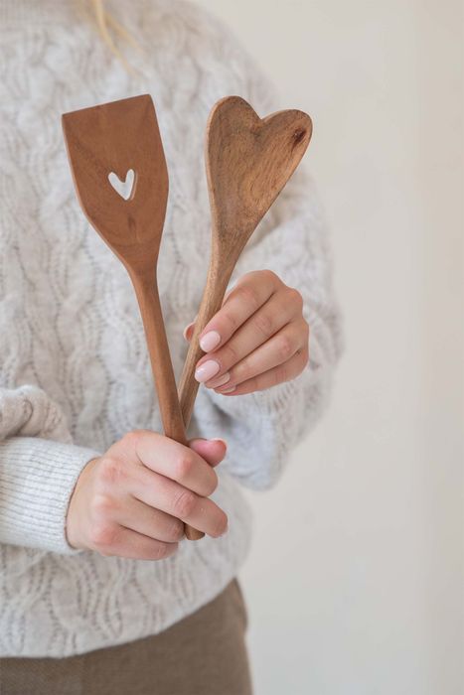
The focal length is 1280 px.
the wooden spoon at pixel [128, 216] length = 29.5 cm
sensor-to-wooden spoon at pixel [128, 216] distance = 85.1 cm
